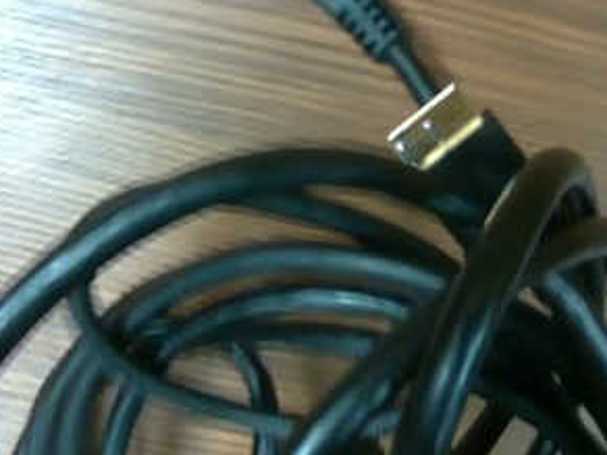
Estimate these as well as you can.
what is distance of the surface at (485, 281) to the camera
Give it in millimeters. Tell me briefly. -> The distance from the camera to the surface at (485, 281) is 75 mm.
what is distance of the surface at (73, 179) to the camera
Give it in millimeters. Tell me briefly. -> The distance from the camera to the surface at (73, 179) is 155 mm.
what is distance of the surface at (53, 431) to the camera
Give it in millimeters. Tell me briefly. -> The distance from the camera to the surface at (53, 431) is 146 mm.
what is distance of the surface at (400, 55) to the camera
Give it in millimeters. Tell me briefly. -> The distance from the camera to the surface at (400, 55) is 146 mm.
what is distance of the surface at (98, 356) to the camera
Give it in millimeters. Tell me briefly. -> The distance from the camera to the surface at (98, 356) is 139 mm.
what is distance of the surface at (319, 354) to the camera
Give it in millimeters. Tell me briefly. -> The distance from the camera to the surface at (319, 354) is 157 mm.
